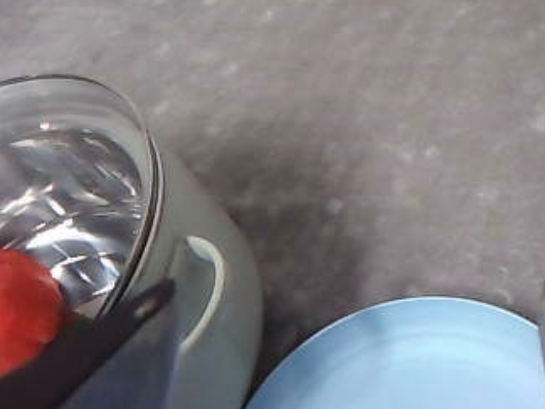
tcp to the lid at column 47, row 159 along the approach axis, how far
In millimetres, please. It's 306 millimetres.
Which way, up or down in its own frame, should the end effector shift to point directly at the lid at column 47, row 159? It's down in the gripper's frame.
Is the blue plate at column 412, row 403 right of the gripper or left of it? I'd say right.
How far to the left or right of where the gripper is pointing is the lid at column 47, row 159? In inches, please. Something like 7.3 inches left.
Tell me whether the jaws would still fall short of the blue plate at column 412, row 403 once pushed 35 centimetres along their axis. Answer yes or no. no
